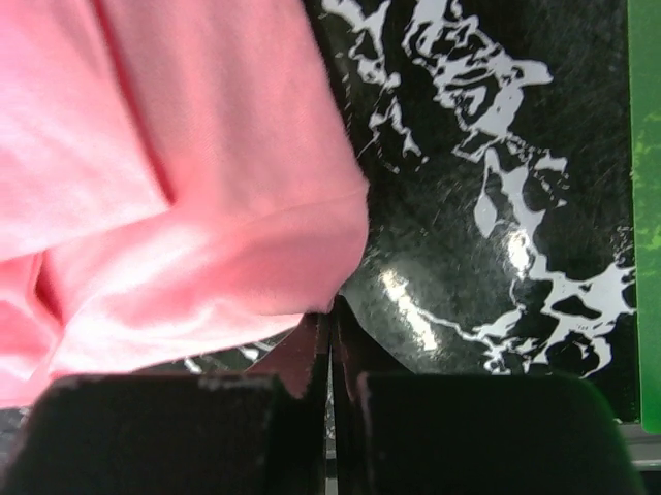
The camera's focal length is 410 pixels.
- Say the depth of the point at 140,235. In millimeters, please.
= 133
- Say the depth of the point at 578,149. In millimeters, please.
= 106
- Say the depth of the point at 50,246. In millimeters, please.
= 130
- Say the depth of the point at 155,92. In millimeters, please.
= 106
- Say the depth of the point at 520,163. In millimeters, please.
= 111
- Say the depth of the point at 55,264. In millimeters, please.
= 145
